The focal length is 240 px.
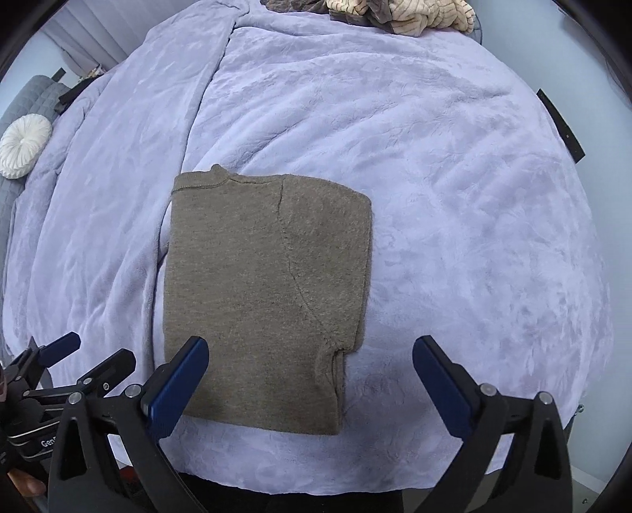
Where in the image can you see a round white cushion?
[23, 148]

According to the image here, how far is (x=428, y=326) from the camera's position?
175 millimetres

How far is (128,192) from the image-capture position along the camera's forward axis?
0.848 ft

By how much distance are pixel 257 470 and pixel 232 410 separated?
6.7cm

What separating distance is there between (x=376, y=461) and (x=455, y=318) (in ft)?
0.462

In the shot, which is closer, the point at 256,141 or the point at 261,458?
the point at 261,458

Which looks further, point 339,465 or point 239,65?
point 239,65

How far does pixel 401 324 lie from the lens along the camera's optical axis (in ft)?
0.583

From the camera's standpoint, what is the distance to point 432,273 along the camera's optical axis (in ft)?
0.609

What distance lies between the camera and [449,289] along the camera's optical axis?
0.181 meters

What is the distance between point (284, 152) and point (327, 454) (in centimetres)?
28.2

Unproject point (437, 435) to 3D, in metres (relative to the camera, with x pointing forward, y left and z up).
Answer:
(0.149, -0.109, -0.142)

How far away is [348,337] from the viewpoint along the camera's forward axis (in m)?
0.175

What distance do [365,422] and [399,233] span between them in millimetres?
160

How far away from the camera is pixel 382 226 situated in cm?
19.9

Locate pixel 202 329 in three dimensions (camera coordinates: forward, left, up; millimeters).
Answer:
(185, 90, -51)

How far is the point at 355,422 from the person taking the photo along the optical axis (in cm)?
16.4
